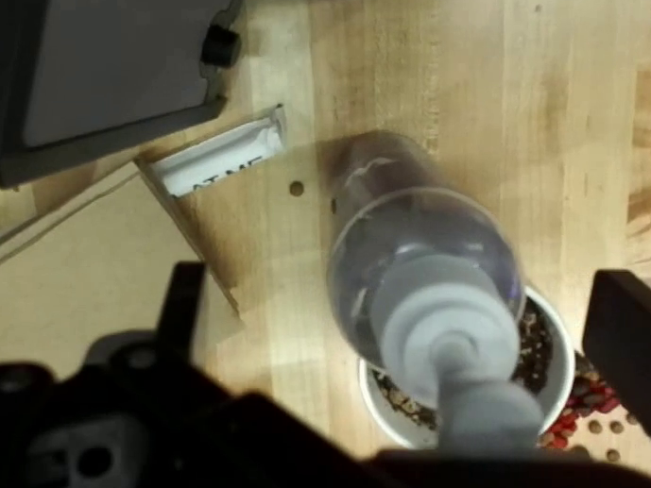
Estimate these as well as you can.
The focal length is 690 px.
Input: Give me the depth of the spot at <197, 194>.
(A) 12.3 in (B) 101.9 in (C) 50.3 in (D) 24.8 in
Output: A
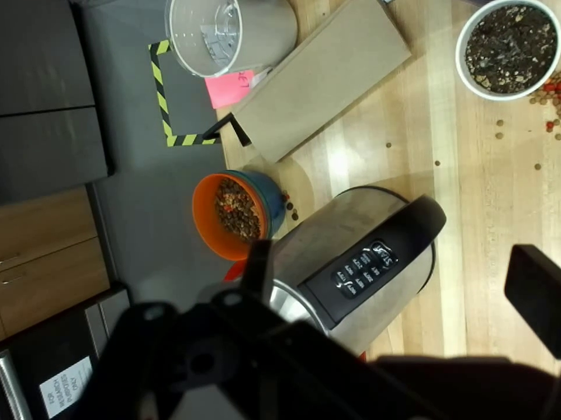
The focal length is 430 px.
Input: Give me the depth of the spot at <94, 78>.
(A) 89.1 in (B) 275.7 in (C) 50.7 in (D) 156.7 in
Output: A
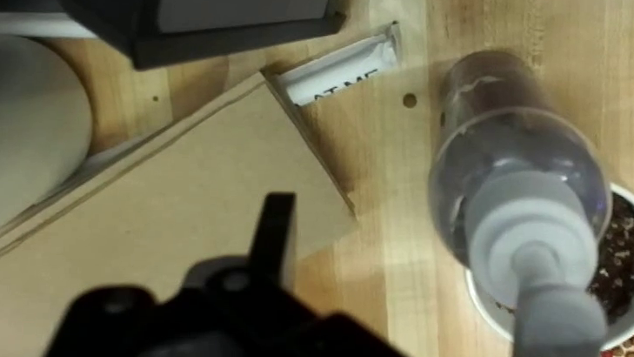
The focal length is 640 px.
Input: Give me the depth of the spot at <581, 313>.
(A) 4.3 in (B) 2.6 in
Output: A
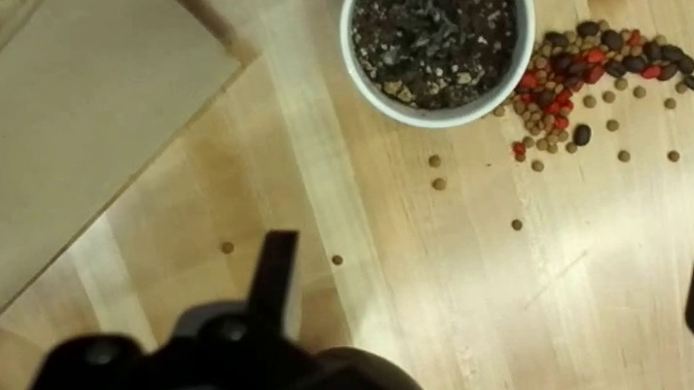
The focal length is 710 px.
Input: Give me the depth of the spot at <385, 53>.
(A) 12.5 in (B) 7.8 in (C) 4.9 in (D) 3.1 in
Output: A
